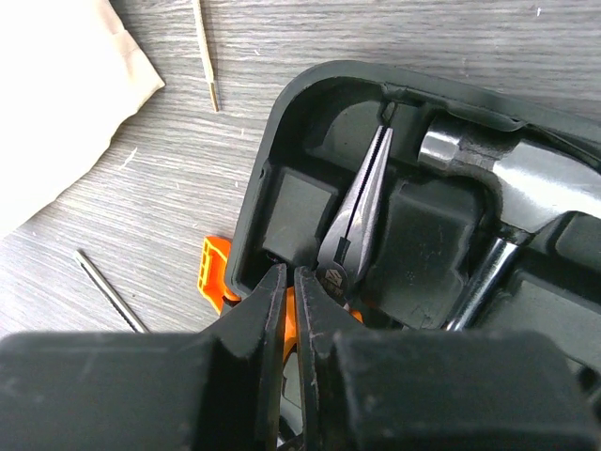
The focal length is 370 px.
Q: Estimate the left/right move needed to align the gripper with the hammer near (537, 183). Measure in mm. No need to be exact.
A: Right by 73 millimeters.
Q: Robot, is the black tool case near (437, 225) under 80 millimeters from your finger tips?
A: Yes.
Q: Are the gripper and the pliers near (345, 251) aligned to within 13 millimeters?
A: No.
